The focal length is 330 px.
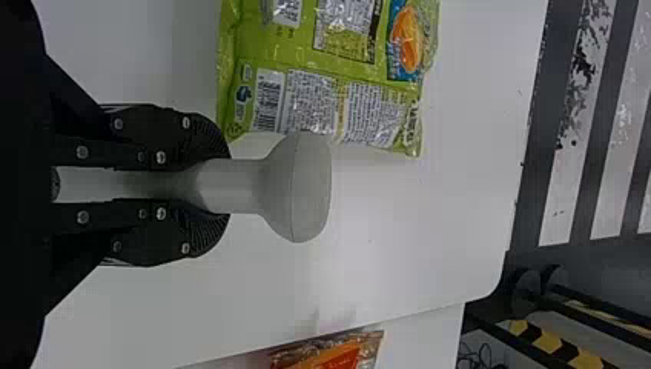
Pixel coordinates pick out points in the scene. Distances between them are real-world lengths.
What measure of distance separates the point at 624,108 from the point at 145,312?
3236 millimetres

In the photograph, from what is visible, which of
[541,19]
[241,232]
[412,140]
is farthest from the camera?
[541,19]

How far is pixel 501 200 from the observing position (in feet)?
1.676

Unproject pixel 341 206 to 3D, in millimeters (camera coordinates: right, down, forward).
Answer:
(12, 26, 364)

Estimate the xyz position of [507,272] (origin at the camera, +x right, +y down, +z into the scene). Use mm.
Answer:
(1044, 531, 1958)

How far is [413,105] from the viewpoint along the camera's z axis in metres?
0.340

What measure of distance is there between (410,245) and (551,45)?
2000 mm

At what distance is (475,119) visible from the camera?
1.481 ft

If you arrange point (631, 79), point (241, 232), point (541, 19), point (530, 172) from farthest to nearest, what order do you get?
point (631, 79)
point (530, 172)
point (541, 19)
point (241, 232)

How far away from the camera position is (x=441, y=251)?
45.8cm

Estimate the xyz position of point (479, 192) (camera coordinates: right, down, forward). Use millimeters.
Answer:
(216, 14, 481)

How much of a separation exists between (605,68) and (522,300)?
162.8 centimetres

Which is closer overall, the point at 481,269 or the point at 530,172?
the point at 481,269

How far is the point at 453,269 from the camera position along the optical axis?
47.9 centimetres

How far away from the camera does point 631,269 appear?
9.970ft

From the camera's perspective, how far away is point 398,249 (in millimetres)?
417

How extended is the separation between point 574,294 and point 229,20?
267.0 cm

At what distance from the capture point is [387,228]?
0.401 metres

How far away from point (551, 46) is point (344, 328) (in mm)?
2111

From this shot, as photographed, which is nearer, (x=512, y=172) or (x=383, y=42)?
(x=383, y=42)

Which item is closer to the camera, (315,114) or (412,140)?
(315,114)

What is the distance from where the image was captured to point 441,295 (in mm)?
474

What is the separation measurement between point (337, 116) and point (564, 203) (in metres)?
2.459
